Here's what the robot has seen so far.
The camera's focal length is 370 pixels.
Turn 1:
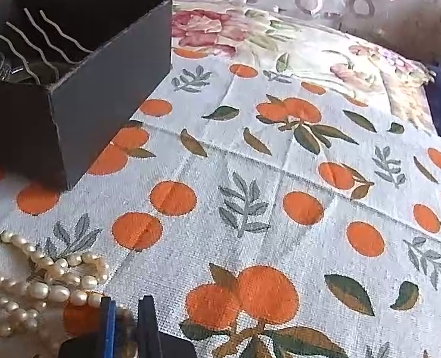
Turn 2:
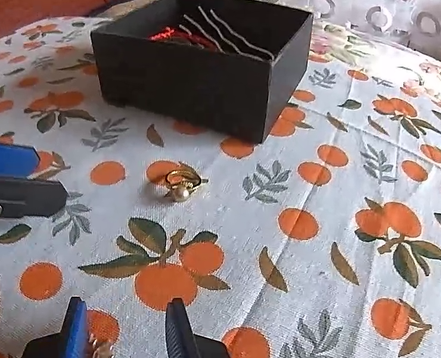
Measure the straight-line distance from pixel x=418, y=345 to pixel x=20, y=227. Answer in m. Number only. 0.21
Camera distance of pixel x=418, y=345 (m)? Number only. 0.14
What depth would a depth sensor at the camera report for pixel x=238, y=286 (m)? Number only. 0.16
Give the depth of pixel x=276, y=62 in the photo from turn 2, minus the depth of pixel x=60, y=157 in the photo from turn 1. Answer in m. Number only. 0.05
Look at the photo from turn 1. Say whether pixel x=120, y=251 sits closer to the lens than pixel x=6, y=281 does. no
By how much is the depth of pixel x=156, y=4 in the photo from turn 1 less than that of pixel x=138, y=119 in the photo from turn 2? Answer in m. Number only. 0.04
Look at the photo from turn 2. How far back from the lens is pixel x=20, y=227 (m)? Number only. 0.17
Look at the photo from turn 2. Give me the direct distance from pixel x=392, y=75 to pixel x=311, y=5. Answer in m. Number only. 1.12
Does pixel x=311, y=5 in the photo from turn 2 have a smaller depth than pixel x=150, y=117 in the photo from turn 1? no
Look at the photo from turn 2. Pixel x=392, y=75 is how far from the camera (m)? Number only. 0.99
